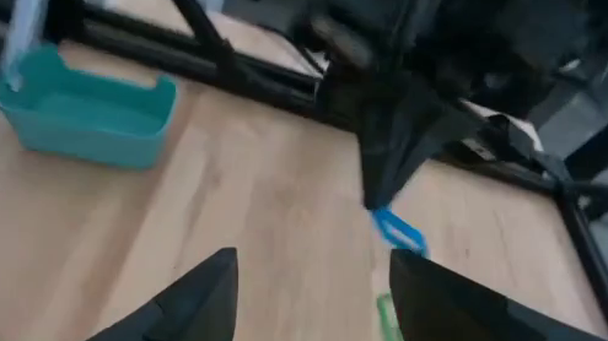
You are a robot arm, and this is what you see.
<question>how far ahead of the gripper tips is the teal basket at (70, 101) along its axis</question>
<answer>34.7 cm</answer>
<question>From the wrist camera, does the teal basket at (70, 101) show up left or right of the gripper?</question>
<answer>left</answer>
